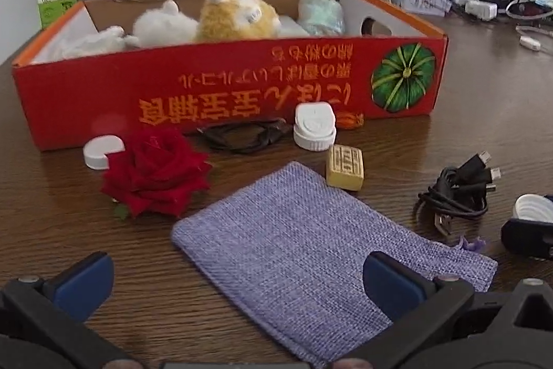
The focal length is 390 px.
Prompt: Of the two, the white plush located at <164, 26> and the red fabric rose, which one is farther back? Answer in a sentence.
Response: That would be the white plush.

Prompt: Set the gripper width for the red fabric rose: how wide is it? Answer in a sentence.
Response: I'd say 5.0 centimetres.

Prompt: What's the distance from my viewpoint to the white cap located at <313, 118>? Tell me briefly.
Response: Looks like 27.1 centimetres.

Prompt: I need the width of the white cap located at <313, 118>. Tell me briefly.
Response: About 2.9 centimetres across.

